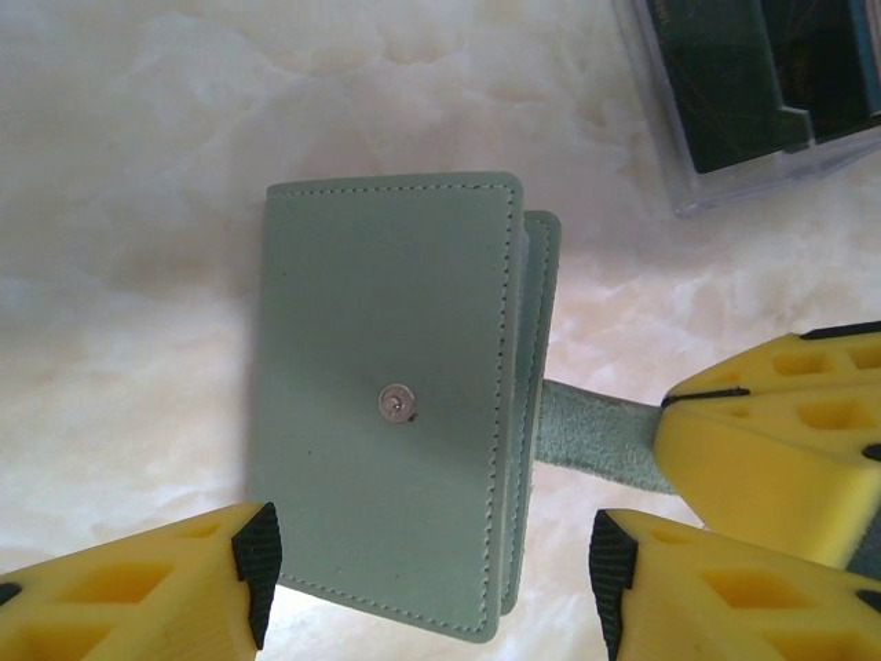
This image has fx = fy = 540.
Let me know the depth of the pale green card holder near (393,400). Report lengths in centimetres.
Roughly 12.6 centimetres.

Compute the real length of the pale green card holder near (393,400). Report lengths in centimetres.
close to 10.4 centimetres

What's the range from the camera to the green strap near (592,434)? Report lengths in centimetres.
That's 12.3 centimetres.

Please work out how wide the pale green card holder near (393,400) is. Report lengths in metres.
About 0.073 metres.

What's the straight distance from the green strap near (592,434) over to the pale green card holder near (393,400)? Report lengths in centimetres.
Estimated: 4.6 centimetres.

